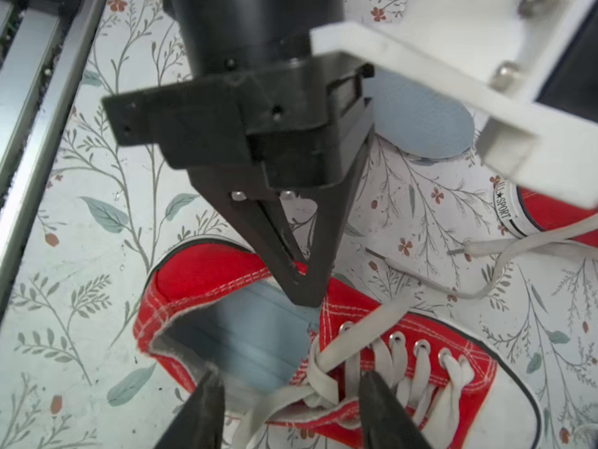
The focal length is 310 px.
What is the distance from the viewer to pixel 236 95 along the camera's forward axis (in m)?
0.07

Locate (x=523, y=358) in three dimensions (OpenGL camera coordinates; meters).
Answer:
(0.194, -0.107, -0.278)

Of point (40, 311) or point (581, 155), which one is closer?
point (581, 155)

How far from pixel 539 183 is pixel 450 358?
11.2 centimetres

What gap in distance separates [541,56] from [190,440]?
4.58 inches

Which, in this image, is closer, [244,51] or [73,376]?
[244,51]

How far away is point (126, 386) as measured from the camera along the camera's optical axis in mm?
185

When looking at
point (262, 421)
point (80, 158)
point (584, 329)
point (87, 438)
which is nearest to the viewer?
point (262, 421)

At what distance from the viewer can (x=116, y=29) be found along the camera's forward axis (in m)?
0.24

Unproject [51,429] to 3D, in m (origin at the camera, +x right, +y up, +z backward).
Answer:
(-0.136, -0.104, -0.171)

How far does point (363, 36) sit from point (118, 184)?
194 millimetres

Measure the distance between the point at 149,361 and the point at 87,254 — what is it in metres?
0.07

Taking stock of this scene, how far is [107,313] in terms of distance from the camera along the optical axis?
191 millimetres

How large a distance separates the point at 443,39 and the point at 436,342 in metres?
0.14

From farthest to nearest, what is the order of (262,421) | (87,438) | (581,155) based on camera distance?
1. (87,438)
2. (262,421)
3. (581,155)

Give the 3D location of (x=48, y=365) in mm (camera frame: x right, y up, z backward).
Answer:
(-143, -75, -176)

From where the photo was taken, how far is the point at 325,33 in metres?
0.08

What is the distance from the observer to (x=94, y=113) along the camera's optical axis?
0.22 metres

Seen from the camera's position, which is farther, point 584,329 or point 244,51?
point 584,329

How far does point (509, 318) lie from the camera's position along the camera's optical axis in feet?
0.93

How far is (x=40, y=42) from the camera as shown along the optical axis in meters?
0.22

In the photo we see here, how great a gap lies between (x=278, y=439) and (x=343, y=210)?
6.38 inches

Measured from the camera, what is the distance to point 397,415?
7.6 centimetres
